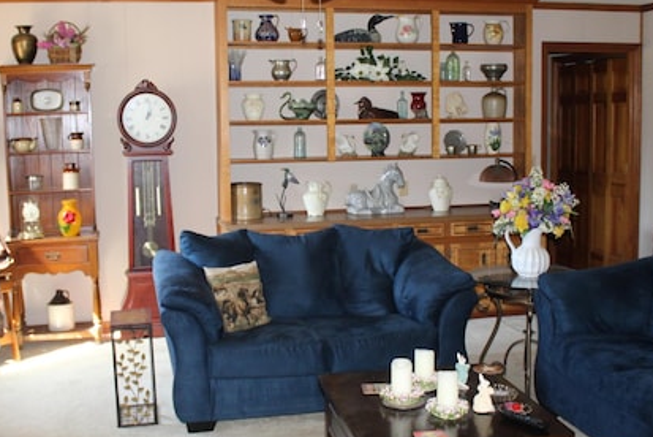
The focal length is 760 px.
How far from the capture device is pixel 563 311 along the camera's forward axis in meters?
3.78

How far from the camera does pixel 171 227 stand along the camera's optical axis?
18.1 feet

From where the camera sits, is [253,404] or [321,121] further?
[321,121]

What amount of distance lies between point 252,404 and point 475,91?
366 cm

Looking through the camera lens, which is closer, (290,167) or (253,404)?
(253,404)

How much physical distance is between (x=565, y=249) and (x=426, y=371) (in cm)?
521

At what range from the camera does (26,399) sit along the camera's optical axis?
4217mm

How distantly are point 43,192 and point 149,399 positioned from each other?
2.17 m

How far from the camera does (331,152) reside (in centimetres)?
578

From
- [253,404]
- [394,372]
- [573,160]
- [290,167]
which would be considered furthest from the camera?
[573,160]

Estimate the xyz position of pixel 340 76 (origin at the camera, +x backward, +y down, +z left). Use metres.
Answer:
(-5.86, -1.09, -0.11)

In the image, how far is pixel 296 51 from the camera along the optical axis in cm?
595

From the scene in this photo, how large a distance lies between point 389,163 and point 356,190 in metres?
0.44

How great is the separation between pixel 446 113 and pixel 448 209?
809 millimetres

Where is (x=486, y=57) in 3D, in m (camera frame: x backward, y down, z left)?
(-6.40, -1.34, -1.33)

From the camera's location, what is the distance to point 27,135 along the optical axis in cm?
549

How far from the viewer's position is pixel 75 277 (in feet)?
18.7

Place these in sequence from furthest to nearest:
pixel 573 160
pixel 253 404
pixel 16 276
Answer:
pixel 573 160 → pixel 16 276 → pixel 253 404

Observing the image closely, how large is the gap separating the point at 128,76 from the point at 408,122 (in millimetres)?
2170

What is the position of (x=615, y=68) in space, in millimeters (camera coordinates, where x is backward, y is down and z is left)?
(-6948, -1344, -2596)

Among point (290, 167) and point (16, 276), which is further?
point (290, 167)

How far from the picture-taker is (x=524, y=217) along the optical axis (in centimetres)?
398

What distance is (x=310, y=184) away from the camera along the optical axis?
18.9 ft
